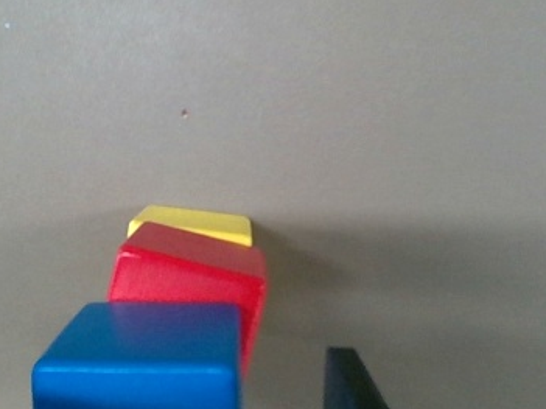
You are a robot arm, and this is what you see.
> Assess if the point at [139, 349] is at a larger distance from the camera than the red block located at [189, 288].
Nope.
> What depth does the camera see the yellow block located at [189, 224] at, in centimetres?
About 25.2 centimetres.
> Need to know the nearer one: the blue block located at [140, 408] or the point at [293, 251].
The blue block located at [140, 408].
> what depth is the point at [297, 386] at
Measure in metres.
About 0.303 metres.
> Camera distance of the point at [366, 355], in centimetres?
About 30.2 centimetres.
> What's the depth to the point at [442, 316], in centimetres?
About 30.1 centimetres.
